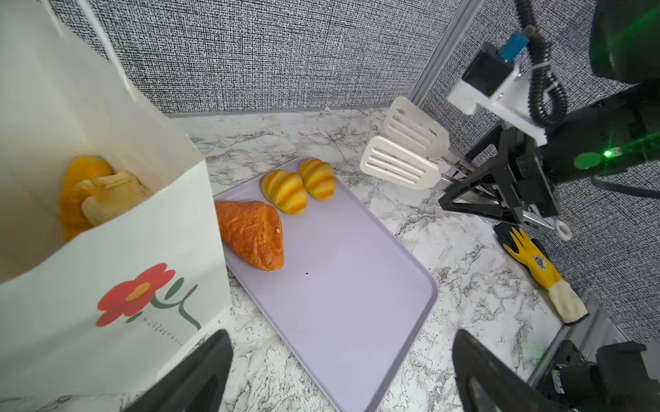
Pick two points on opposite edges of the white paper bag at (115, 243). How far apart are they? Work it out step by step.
Physical span ≈ 23.7 cm
Endpoints: (115, 63), (115, 393)
Span in pixels = 393 − 63 = 330 px
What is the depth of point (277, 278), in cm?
35.8
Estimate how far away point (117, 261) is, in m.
0.105
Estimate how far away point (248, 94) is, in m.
0.544
